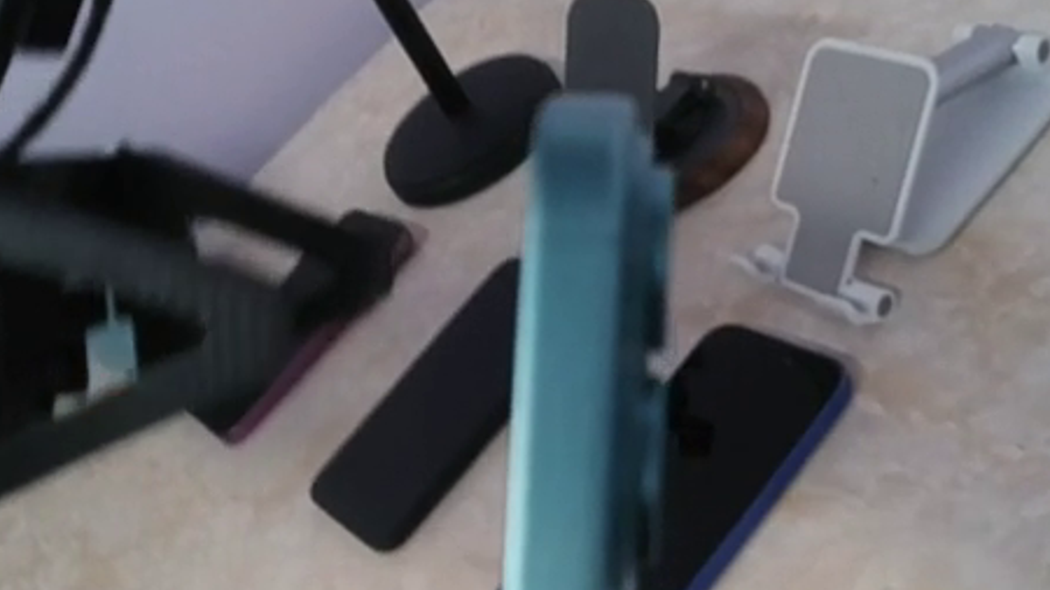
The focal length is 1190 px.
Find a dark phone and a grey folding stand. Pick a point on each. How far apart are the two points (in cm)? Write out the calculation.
Dark phone: at (444, 411), depth ≈ 50.6 cm
Grey folding stand: at (899, 148), depth ≈ 41.4 cm
Offset across the image ≈ 19.7 cm
Depth offset = 50.6 - 41.4 = 9.2 cm
Distance = √(offset across the image² + depth offset²) = √(19.7² + 9.2²) = 21.7 cm
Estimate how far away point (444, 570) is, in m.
0.46
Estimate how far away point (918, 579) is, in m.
0.35
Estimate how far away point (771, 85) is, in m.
0.56
